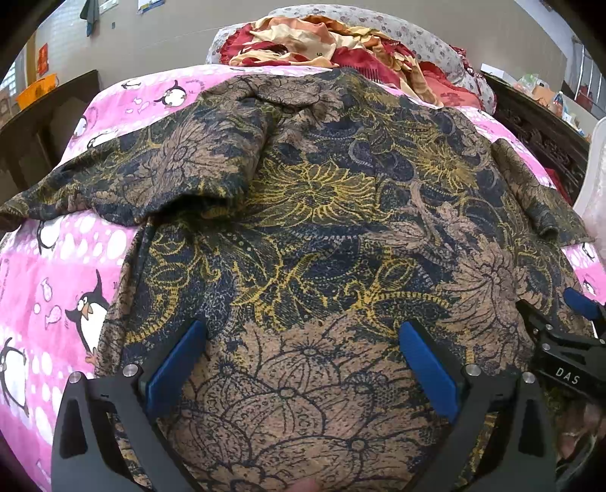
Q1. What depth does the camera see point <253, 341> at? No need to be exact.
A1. 0.10 metres

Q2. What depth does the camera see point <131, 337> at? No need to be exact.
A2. 0.09 metres

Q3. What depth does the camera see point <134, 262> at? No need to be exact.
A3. 0.11 metres

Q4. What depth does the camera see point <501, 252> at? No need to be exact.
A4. 0.15 metres

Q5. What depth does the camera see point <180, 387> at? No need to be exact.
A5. 0.07 metres

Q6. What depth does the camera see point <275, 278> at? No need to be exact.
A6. 0.12 metres

